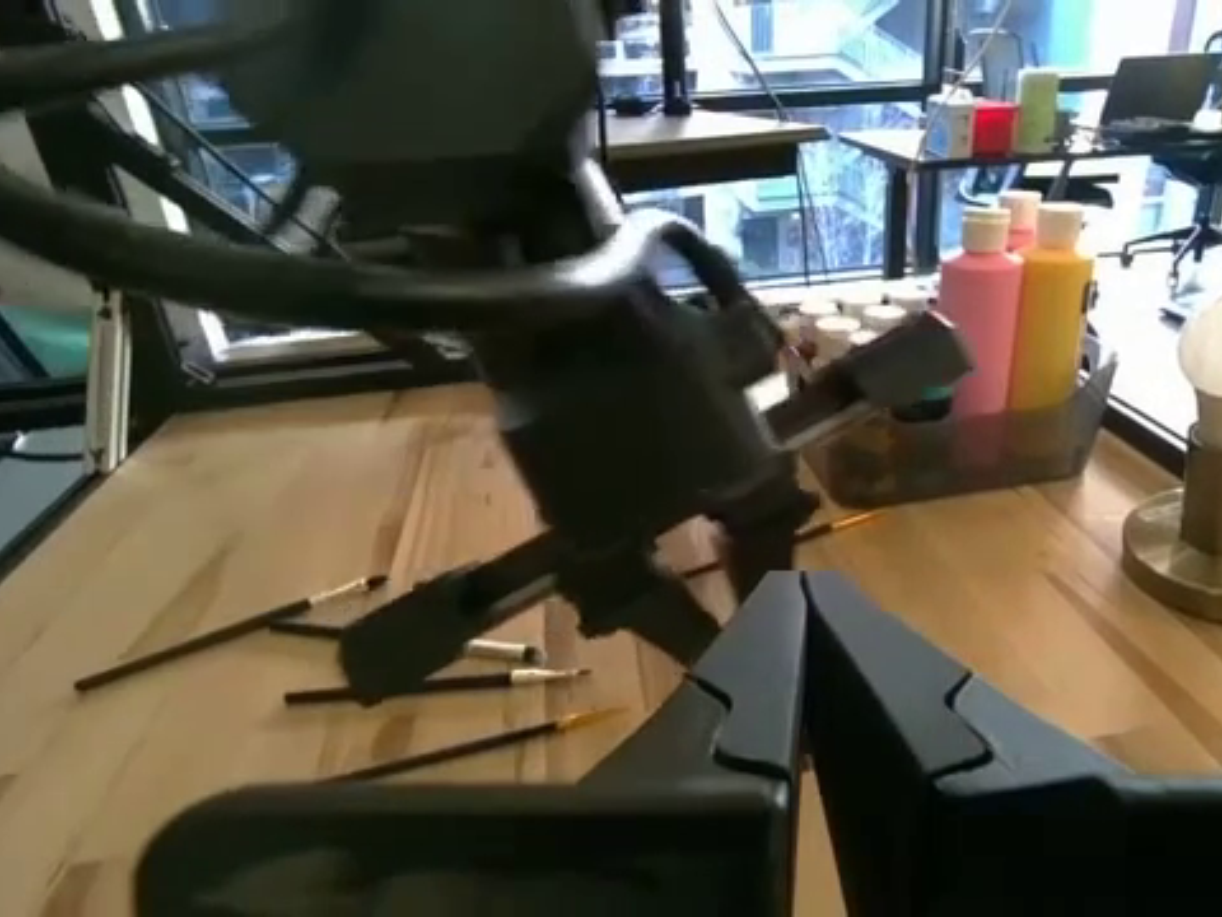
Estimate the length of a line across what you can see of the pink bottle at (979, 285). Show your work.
True span ≈ 12.6 cm
Edge pixels: (967, 417), (987, 209)
Span in pixels = √((987 − 967)² + (417 − 209)²) = 209 px
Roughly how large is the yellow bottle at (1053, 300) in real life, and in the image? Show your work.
True span ≈ 12.5 cm
Edge pixels: (1044, 406), (1063, 203)
Span in pixels = √((1063 − 1044)² + (406 − 203)²) = 204 px
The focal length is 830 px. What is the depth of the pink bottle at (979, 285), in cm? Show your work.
Depth = focal length × true span / span in pixels = 830 × 12.6 / 209 = 50.0 cm
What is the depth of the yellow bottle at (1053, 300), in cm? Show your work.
Depth = focal length × true span / span in pixels = 830 × 12.5 / 204 = 50.9 cm
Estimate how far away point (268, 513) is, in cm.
54.1
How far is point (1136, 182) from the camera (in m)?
3.471
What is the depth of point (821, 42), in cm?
343.3
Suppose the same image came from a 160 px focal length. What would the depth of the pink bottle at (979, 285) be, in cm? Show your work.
Depth = focal length × true span / span in pixels = 160 × 12.6 / 209 = 9.6 cm
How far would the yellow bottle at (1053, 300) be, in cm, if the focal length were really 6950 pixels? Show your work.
Depth = focal length × true span / span in pixels = 6950 × 12.5 / 204 = 425.9 cm
